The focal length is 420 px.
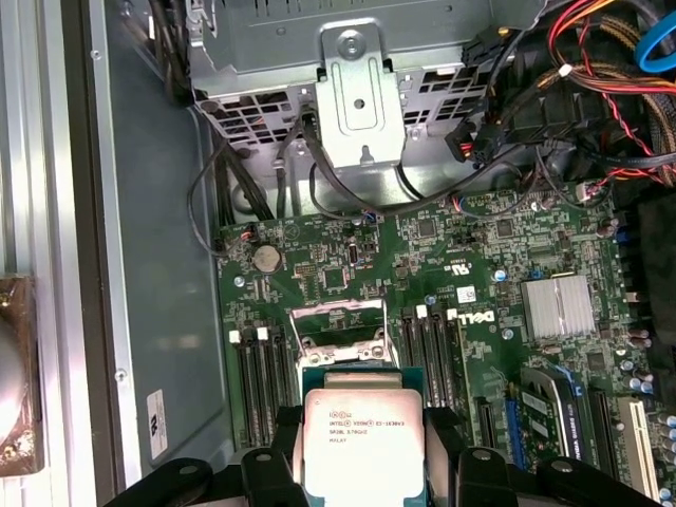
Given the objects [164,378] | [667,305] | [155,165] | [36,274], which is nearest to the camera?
[164,378]

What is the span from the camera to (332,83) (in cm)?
24.3

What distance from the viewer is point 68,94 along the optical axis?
177mm

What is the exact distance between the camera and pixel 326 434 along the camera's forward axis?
0.469ft

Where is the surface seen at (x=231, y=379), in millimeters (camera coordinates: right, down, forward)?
(-79, 91, 312)

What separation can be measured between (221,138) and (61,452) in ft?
0.934

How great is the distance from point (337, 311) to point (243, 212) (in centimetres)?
11.1

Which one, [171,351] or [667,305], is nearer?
[171,351]

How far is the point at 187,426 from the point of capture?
0.239 meters

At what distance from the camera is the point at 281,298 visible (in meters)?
0.317

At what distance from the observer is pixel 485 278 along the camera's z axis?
0.312 meters

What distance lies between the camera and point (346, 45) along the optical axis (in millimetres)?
245

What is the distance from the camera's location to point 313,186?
0.333 meters

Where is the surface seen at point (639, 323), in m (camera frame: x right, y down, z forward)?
(0.221, 0.048, 0.303)

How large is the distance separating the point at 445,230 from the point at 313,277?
4.17 inches

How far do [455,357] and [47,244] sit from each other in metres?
0.346

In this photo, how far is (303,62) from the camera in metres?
0.245

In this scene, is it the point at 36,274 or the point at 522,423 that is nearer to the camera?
the point at 522,423

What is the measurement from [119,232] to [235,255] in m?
0.148

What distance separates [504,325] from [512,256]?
5.3 centimetres

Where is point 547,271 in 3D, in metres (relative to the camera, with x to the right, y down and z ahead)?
(0.157, 0.010, 0.311)

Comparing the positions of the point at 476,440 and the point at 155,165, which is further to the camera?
the point at 476,440

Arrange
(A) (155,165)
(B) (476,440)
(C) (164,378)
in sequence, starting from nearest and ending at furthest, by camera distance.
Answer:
(C) (164,378), (A) (155,165), (B) (476,440)
